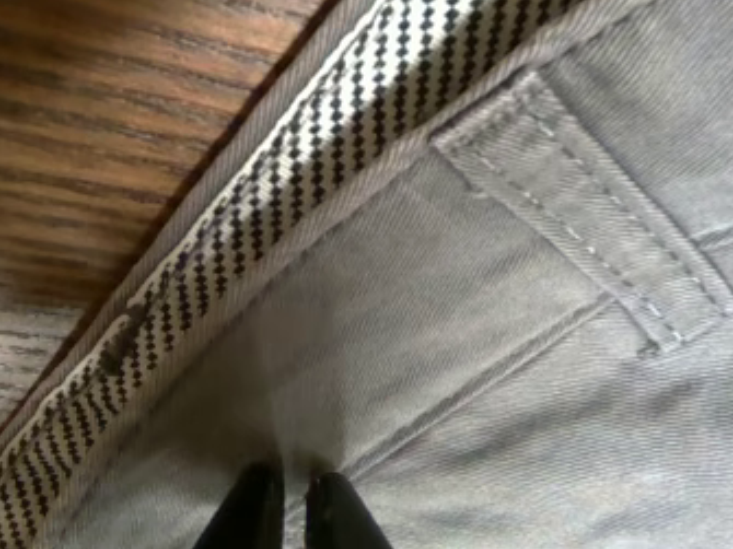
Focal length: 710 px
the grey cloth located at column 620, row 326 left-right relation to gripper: Right
